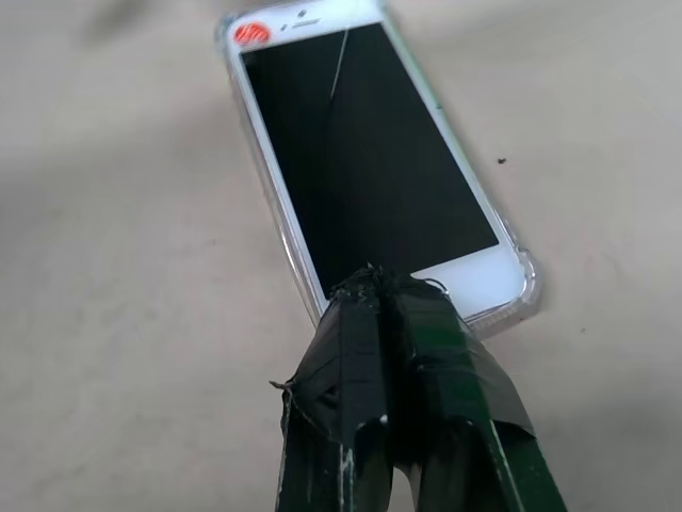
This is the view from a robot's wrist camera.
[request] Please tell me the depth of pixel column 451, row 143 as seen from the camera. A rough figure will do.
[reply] 131 mm
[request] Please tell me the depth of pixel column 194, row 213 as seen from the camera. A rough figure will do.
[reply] 129 mm
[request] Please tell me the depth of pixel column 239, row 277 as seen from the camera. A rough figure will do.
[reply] 121 mm
